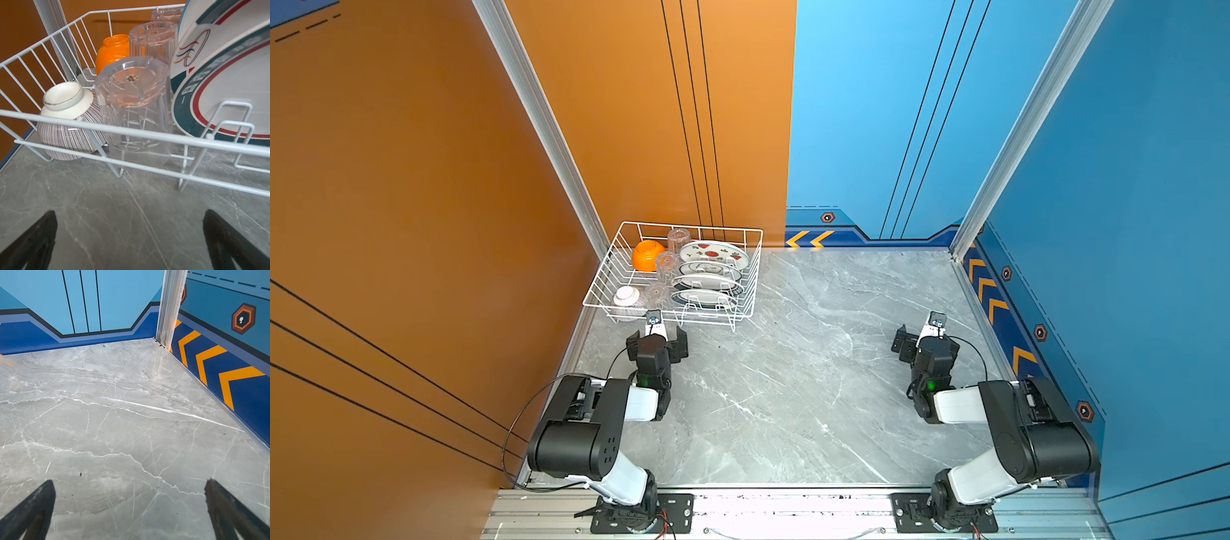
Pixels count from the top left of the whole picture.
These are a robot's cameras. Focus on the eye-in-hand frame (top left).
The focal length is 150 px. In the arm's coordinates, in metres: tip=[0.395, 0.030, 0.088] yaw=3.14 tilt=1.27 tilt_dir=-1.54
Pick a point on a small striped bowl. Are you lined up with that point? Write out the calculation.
Small striped bowl: at (65, 136)
Where the gripper would land if lowered straight down: (137, 247)
Offset right in the image ≈ -0.077 m
Offset up in the image ≈ 0.093 m
Image right, in the arm's axes = (cos(yaw), sin(yaw)) = (cos(3.14), sin(3.14)) = (-1.000, 0.002)
Image up, in the arm's axes = (-sin(yaw), cos(yaw)) = (-0.002, -1.000)
Move = offset right × image right + offset up × image up = -0.077 × (-1.000, 0.002) + 0.093 × (-0.002, -1.000) = (0.077, -0.093) m
Goal = tip + move = (0.395, 0.030) + (0.077, -0.093) = (0.472, -0.063) m
Distance to move = √(0.077² + (-0.093)²) = 0.121 m
Lined up (within 0.02 m)? 0.121 ≥ 0.02, so no
